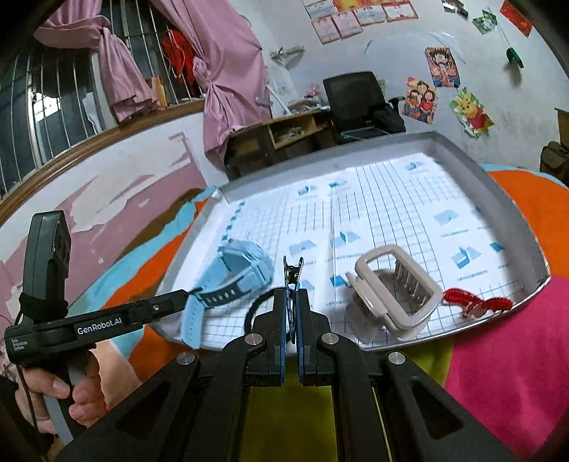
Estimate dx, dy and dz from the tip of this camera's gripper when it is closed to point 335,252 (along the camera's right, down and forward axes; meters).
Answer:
(0.043, -0.025, 0.063)

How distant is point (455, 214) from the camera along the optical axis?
0.158 m

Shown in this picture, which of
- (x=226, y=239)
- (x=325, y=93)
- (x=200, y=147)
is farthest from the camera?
(x=325, y=93)

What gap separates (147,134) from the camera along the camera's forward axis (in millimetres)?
817

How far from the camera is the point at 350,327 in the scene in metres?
0.140

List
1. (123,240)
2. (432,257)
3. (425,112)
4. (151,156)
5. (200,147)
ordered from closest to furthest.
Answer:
(432,257), (123,240), (151,156), (200,147), (425,112)

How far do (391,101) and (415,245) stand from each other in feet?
5.329

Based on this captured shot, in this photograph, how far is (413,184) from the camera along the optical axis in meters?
0.209

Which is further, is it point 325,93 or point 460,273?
point 325,93

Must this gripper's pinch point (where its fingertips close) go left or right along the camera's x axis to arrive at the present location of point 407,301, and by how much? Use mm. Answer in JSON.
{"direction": "right", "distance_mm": 80}

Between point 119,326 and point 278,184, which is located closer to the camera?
point 119,326

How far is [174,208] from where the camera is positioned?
3.098ft

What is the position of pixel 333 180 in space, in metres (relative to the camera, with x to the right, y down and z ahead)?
(0.063, -0.080, 0.278)

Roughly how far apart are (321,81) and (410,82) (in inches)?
32.21

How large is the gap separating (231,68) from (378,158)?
4.834ft

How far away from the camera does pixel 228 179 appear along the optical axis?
126.2 cm

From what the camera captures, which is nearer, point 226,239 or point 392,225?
point 392,225

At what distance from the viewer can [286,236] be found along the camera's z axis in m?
0.238

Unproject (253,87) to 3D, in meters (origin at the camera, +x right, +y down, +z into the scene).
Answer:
(-0.237, -1.094, 1.274)

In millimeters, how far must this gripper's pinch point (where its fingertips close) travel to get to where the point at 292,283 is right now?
11

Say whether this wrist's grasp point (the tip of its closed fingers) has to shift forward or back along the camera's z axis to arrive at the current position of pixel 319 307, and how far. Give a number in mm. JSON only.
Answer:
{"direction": "forward", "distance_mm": 33}

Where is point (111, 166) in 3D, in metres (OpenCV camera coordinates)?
(-0.777, -0.325, 0.698)

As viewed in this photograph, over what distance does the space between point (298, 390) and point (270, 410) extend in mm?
31

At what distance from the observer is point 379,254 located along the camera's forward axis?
0.138 m

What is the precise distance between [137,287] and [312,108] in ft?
5.210

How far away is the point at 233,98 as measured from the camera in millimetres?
1197

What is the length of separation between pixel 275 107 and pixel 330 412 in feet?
5.992
